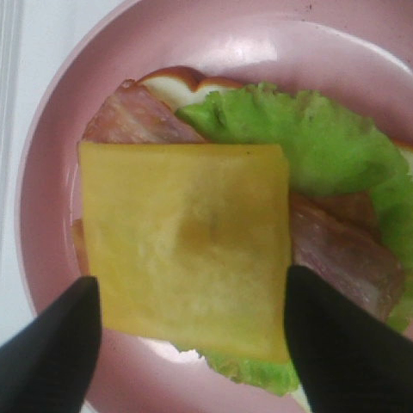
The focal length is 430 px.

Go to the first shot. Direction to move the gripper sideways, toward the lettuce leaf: right.
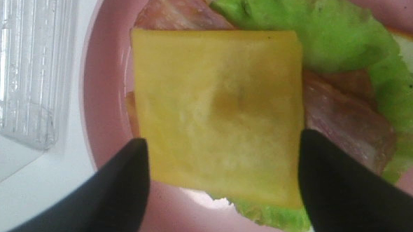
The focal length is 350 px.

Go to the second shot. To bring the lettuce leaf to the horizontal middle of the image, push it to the left.
